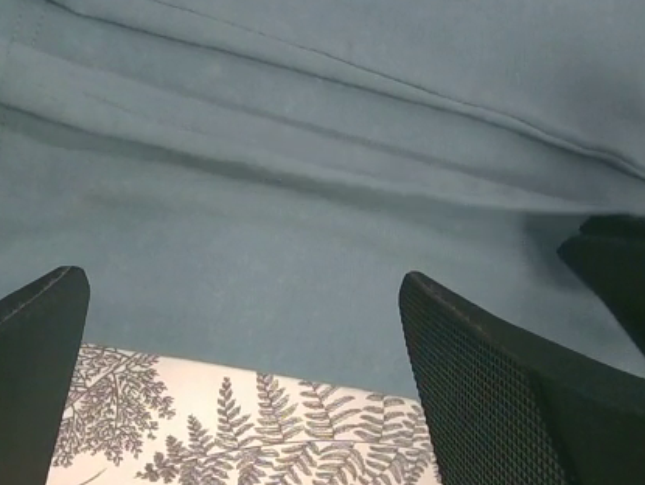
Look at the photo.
Relative to the camera, pixel (x=36, y=140) sits at a depth of 20 centimeters.
In this image, the depth of pixel (x=513, y=202) is roughly 30 centimeters.
The camera is separated from pixel (x=421, y=386) by 14 centimeters.
The actual distance between pixel (x=421, y=386) and pixel (x=513, y=202) is close to 18 centimeters.
As the crow flies, pixel (x=81, y=0) to pixel (x=36, y=140) is 5 centimeters.
The distance from the camera to pixel (x=271, y=294) is 25 centimeters.
The z-distance from the camera to pixel (x=513, y=128) is 29 centimeters.
